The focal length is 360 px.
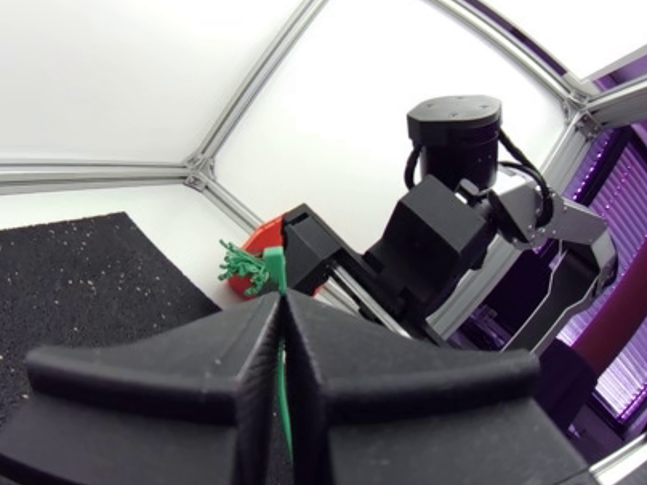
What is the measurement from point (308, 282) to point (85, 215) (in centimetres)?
45.5

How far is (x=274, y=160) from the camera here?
0.880 m

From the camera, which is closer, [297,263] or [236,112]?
[297,263]

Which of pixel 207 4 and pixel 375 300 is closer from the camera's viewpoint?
pixel 375 300

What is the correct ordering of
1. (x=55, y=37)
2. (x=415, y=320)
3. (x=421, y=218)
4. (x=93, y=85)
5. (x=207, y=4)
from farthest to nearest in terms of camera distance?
1. (x=207, y=4)
2. (x=93, y=85)
3. (x=55, y=37)
4. (x=415, y=320)
5. (x=421, y=218)

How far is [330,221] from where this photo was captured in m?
0.879

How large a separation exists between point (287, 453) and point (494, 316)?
5.690ft

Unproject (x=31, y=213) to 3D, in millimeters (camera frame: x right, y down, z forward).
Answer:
(-403, -29, 384)

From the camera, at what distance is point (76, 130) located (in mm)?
472

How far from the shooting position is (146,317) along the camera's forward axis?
406mm

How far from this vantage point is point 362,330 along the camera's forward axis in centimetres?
6.8

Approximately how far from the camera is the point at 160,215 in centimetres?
65.8

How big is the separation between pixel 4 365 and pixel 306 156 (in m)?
0.766

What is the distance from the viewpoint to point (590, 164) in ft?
6.870

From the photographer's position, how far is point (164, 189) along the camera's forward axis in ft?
2.476

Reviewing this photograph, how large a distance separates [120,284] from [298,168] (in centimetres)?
55.2

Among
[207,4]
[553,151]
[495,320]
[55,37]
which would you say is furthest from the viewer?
[495,320]

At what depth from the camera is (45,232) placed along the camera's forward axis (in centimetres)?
36.9

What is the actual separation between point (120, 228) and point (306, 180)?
479 millimetres

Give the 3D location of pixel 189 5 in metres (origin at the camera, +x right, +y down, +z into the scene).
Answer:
(-0.219, -0.399, 0.487)

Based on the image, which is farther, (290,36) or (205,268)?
(290,36)

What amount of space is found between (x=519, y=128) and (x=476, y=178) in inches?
27.14

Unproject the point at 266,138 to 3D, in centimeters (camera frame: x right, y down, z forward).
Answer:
(-14.0, -26.0, 87.4)
